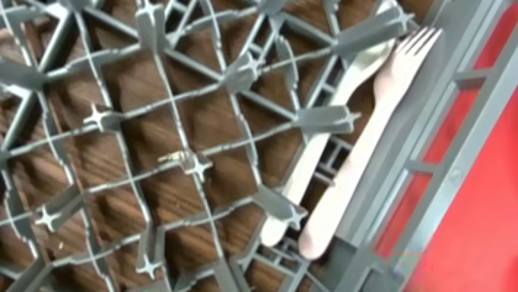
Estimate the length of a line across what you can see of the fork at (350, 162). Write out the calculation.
Physical size: about 15.7 cm
Edges: (302, 255), (422, 28)
Apparent size = sqrt((422 - 302)^2 + (255 - 28)^2) = 257 px
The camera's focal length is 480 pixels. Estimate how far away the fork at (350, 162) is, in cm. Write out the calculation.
Distance from the camera = focal length * physical size / apparent size = 480 * 15.7 / 257 = 29.3 cm
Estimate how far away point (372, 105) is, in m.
0.297
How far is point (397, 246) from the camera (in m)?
0.231
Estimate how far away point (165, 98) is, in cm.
29.9
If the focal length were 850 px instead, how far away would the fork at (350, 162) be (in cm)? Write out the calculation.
Distance from the camera = focal length * physical size / apparent size = 850 * 15.7 / 257 = 51.9 cm
